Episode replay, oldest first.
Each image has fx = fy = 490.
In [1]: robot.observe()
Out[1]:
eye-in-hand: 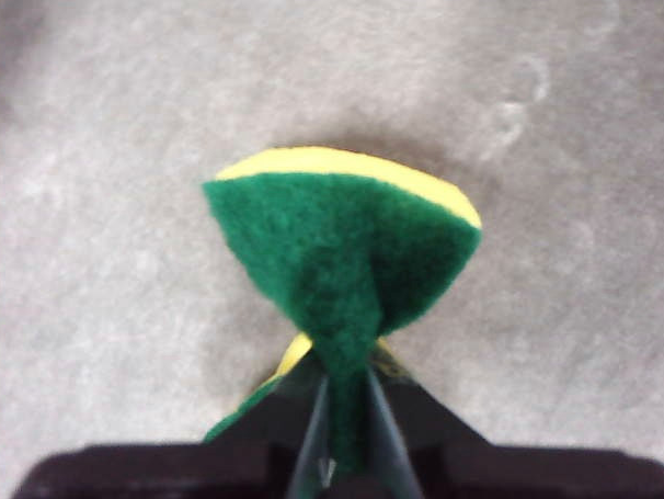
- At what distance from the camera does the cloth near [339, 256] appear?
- 10.8cm.
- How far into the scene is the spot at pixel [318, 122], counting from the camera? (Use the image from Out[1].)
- 13.2cm.
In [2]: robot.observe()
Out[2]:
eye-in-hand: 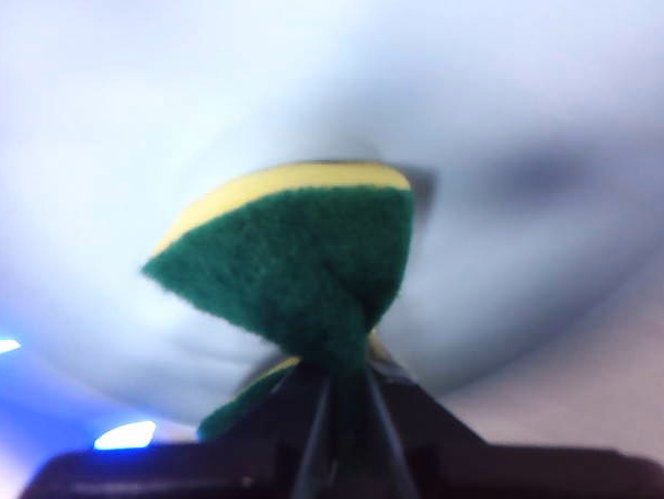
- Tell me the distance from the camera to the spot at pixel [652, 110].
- 13.1cm.
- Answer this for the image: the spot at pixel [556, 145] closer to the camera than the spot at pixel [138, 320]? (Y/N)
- Y.
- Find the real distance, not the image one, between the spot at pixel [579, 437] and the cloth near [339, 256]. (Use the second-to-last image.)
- 9.3cm.
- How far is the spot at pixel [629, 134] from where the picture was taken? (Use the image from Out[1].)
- 12.6cm.
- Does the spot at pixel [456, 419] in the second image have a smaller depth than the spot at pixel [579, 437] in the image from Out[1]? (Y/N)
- Y.
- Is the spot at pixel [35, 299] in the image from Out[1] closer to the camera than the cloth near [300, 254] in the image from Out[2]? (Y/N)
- N.
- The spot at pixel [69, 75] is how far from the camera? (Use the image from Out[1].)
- 13.7cm.
